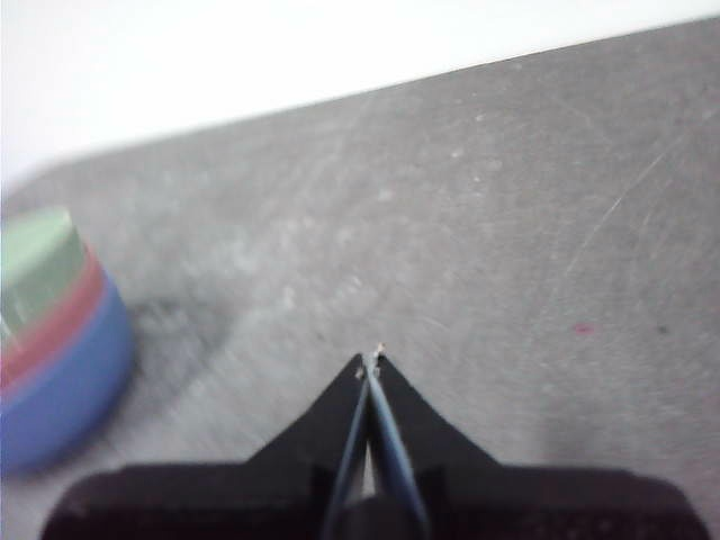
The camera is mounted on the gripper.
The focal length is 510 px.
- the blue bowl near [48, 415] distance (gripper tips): 237 mm
